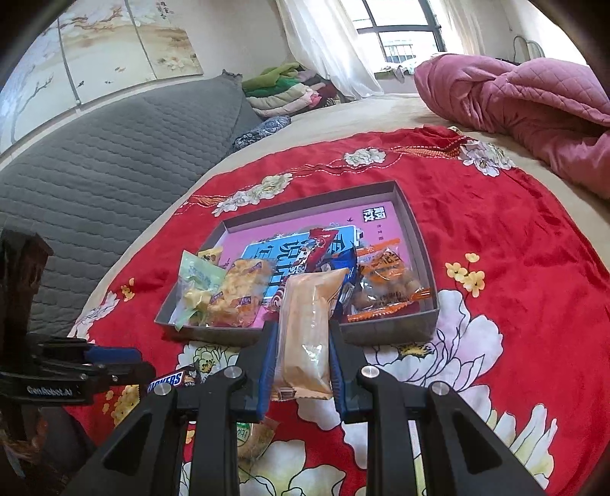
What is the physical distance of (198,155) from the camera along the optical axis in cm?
96.5

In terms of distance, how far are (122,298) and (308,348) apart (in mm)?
476

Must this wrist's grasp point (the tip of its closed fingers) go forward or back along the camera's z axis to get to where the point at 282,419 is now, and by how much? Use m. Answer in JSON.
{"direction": "forward", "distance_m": 0.021}

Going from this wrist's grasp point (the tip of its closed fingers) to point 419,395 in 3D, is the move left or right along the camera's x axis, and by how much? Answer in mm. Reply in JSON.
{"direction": "right", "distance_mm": 40}

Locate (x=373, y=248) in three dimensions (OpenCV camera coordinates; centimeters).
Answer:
(7.1, -1.8, 22.7)

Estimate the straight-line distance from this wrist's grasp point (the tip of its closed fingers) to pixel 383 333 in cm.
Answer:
6.7

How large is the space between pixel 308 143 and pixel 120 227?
0.696m

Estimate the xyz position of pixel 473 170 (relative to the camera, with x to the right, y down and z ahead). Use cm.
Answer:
(30.0, -16.9, 30.3)

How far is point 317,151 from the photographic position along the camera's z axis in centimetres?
57.2

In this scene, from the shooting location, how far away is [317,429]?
0.136m

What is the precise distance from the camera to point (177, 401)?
0.204 ft

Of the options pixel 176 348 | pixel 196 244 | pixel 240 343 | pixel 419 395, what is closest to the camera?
pixel 419 395

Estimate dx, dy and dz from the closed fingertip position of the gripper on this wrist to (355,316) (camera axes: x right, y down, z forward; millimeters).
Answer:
(38, 0, 37)

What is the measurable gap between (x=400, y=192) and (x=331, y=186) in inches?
6.00

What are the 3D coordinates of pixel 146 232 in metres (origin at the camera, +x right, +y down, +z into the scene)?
(-0.512, -0.113, 0.641)

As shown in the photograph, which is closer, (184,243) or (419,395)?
(419,395)

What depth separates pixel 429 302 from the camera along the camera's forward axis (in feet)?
0.517

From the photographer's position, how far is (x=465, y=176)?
29.5 centimetres

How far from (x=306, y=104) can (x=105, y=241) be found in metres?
1.656

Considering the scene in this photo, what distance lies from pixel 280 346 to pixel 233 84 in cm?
195.9

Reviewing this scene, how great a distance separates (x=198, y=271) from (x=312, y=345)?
8.02 inches

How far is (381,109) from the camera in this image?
898 mm

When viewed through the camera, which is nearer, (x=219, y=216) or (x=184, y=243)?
(x=184, y=243)

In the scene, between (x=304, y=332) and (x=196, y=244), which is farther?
(x=196, y=244)

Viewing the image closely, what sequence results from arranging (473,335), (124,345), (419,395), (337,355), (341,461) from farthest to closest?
(124,345) → (473,335) → (341,461) → (337,355) → (419,395)

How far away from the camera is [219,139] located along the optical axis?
3.653 ft

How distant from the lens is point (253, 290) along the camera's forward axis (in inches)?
9.24
